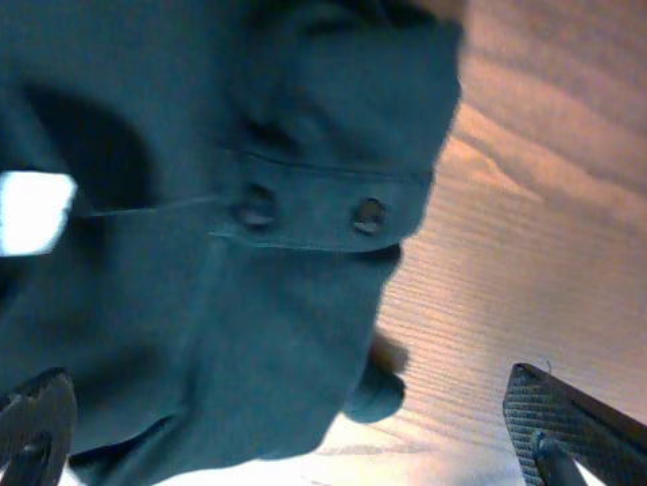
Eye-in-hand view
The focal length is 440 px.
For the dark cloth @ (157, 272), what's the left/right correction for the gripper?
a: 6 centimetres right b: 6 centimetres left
b
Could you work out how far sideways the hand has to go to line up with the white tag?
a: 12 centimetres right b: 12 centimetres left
b
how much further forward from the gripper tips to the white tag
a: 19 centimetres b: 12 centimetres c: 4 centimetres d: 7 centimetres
b
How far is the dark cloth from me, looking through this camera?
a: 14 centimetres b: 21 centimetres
b
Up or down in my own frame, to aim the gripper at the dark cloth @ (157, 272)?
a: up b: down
b
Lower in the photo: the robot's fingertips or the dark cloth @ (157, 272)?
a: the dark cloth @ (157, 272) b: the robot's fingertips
b
